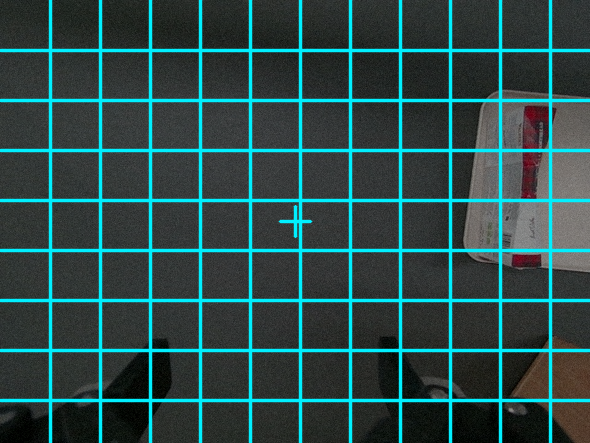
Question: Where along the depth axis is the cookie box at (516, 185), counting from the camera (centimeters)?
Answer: 47.7 cm

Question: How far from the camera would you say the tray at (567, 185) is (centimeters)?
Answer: 55.7 cm

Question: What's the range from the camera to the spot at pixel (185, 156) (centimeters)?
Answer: 56.1 cm

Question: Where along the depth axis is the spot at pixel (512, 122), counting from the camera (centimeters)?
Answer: 48.8 cm

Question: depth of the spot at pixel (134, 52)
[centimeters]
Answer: 55.0 cm

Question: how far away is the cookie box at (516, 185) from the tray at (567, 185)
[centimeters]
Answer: 15.2 cm

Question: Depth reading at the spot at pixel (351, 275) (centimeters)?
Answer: 57.1 cm

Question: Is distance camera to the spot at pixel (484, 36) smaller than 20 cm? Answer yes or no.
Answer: no

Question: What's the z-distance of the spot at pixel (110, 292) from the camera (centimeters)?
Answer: 57.9 cm

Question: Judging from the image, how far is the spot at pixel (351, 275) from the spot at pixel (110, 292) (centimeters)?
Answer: 39.3 cm

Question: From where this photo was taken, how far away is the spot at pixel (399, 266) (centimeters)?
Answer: 56.9 cm

